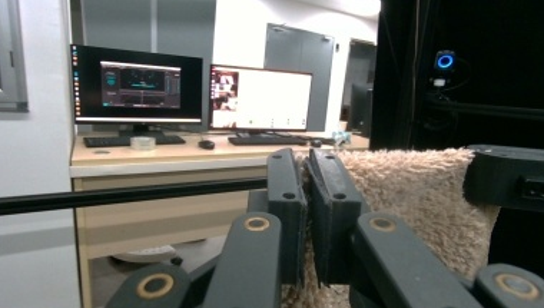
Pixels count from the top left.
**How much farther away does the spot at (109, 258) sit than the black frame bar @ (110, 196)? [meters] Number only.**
0.86

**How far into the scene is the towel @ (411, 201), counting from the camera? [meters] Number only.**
0.14

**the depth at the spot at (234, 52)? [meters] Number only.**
4.17

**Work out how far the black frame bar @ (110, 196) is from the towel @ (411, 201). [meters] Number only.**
0.92

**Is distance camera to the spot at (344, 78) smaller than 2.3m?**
no

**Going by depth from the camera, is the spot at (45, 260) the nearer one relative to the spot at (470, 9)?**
yes

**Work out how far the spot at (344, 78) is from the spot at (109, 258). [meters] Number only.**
4.59

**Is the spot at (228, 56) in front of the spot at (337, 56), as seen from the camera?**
yes

